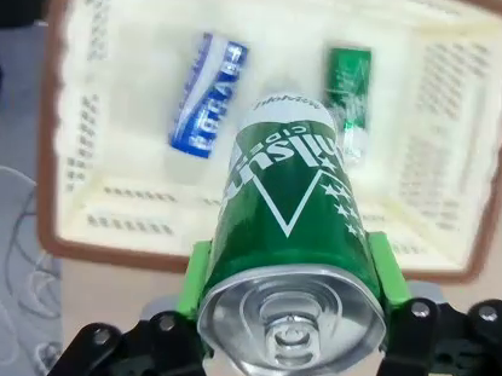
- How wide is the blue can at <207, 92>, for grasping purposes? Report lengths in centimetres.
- approximately 5.0 centimetres
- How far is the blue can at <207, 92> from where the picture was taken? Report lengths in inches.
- approximately 17.5 inches
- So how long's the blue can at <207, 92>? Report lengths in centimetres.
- approximately 12.5 centimetres
